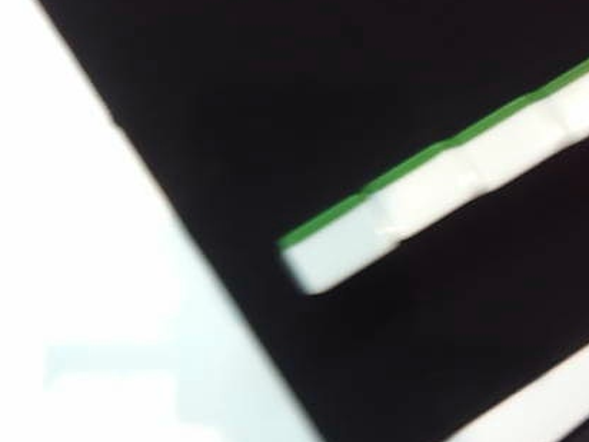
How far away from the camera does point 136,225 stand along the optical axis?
0.842ft

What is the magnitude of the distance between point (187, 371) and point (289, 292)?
5.0cm

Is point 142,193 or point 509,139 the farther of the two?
point 142,193

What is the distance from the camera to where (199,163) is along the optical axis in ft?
0.845

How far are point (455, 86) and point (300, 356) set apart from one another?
12.4 cm

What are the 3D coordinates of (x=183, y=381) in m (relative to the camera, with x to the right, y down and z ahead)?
(-0.043, 0.063, 0.251)

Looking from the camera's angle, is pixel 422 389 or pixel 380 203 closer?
pixel 380 203

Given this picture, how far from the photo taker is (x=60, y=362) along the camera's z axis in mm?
249

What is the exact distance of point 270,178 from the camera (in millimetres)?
258

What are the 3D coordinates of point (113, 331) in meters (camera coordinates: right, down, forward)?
(-0.071, 0.043, 0.252)

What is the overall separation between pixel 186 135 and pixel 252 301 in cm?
7.1

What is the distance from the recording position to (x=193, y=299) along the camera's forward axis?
255mm

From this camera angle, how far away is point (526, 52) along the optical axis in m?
0.269

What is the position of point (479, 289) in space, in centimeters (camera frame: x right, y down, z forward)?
(7.2, 2.7, 25.8)

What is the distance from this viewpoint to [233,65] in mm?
263

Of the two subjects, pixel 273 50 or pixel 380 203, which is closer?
pixel 380 203

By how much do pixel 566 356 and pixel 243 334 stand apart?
125 mm

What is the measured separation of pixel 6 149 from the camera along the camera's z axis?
258mm

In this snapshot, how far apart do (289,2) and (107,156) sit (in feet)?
0.318

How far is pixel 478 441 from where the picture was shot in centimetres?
25.4

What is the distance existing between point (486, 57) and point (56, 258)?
0.190 metres
